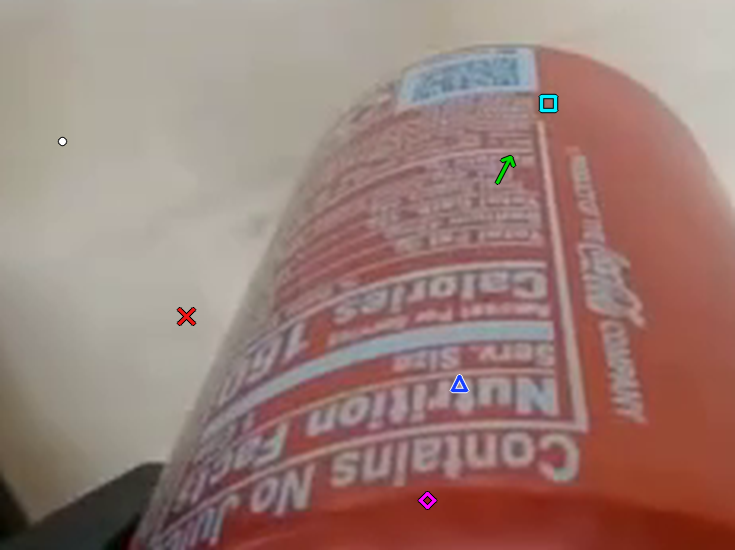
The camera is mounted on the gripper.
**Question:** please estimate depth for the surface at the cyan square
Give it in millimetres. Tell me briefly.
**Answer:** 116 millimetres or so.

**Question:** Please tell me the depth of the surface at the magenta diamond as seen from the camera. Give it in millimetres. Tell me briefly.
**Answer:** Depth: 60 millimetres.

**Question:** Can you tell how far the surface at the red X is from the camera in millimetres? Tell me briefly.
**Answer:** Approximately 219 millimetres.

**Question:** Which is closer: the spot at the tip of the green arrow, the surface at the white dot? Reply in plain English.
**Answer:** Looks like the spot at the tip of the green arrow.

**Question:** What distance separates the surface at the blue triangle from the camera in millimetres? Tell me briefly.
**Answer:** Maybe 69 millimetres.

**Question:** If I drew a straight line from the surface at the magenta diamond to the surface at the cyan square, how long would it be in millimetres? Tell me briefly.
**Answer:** Just about 67 millimetres.

